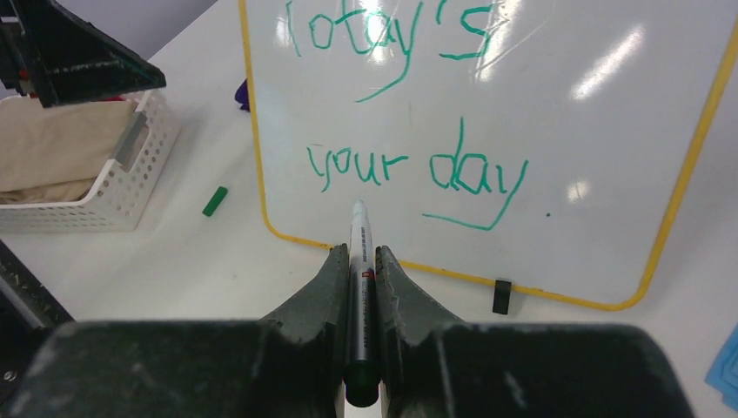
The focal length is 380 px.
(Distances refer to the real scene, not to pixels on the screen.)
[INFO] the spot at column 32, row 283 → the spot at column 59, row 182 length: 5.6 in
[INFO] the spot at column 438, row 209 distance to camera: 12.6 in
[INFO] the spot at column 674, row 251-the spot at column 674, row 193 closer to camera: the spot at column 674, row 193
